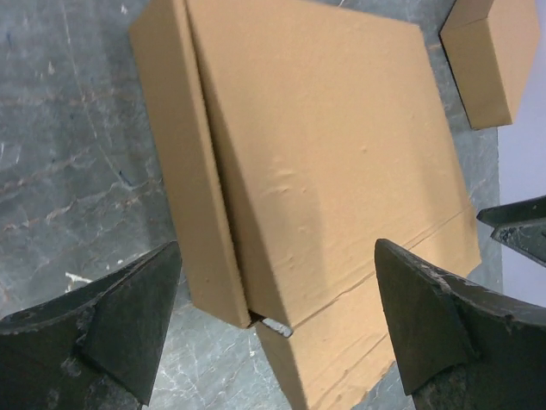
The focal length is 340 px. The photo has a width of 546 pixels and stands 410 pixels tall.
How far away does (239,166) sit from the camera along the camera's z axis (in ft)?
0.528

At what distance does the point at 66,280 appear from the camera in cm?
18.3

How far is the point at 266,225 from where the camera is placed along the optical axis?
0.164m

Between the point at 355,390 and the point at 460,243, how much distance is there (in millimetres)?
181

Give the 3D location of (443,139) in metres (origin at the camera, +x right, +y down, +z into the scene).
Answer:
(0.159, -0.061, 0.308)

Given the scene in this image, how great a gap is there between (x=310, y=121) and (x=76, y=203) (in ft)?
0.458

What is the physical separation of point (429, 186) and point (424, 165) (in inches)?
0.69

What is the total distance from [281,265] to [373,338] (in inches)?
3.34

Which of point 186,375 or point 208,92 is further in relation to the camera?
point 186,375

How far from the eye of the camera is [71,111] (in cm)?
18.4

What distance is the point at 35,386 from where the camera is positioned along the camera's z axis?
63mm

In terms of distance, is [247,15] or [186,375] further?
[186,375]

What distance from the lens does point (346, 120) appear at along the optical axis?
0.219 meters

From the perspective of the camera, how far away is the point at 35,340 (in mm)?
62

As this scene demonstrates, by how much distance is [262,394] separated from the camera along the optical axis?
0.272 m

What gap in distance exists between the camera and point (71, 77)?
0.605ft

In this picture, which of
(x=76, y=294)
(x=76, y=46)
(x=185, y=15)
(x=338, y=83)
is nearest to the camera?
(x=76, y=294)

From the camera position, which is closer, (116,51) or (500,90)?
(116,51)

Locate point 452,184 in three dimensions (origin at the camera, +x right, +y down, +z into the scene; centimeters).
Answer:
(16.4, -1.9, 30.2)

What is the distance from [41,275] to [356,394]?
7.17 inches

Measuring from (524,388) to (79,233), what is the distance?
200mm

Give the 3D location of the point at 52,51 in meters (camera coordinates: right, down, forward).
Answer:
(-0.117, -0.082, 0.178)

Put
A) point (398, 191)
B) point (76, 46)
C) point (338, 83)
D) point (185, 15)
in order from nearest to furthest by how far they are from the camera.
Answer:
point (185, 15)
point (76, 46)
point (338, 83)
point (398, 191)
